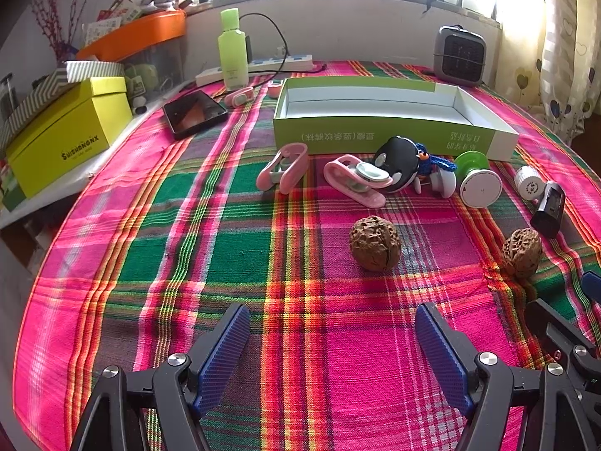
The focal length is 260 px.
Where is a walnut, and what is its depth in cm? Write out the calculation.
Location: (375, 242)
Opposite edges: (375, 215), (375, 271)
Span in pixels = 271 - 215 = 56 px
Actual span: about 2.9 cm
Depth = focal length * actual span / span in pixels = 260 * 2.9 / 56 = 13.5 cm
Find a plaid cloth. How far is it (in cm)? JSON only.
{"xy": [333, 404], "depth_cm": 9.2}
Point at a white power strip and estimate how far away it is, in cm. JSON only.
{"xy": [294, 64], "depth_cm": 42.6}
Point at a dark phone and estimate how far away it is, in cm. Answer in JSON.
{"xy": [192, 112], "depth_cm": 27.9}
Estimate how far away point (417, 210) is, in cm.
16.8
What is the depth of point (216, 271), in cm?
13.6
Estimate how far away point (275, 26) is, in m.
0.479
